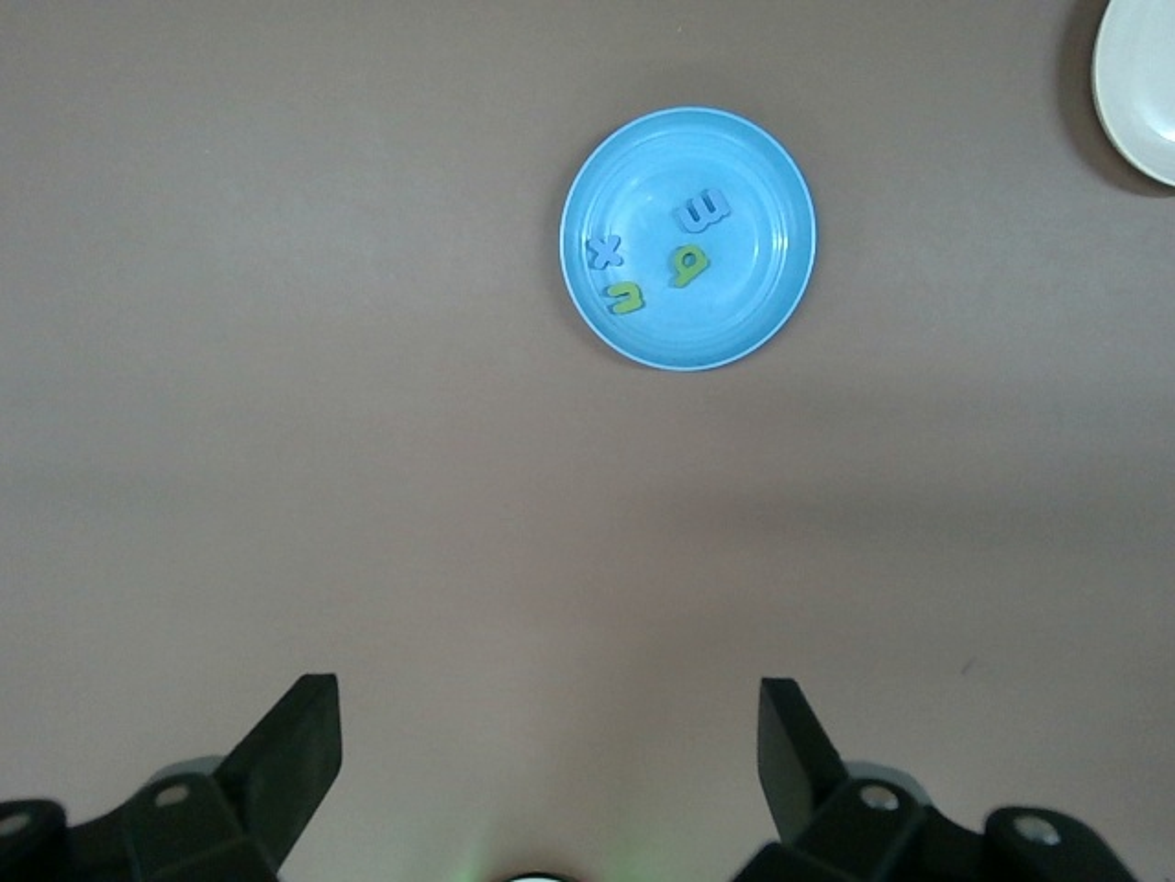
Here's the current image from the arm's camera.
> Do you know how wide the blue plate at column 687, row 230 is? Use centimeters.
20
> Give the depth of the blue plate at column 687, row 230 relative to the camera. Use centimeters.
57
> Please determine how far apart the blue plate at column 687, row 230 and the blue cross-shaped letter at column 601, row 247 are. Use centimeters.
7
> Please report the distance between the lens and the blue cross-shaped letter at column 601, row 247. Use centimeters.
57
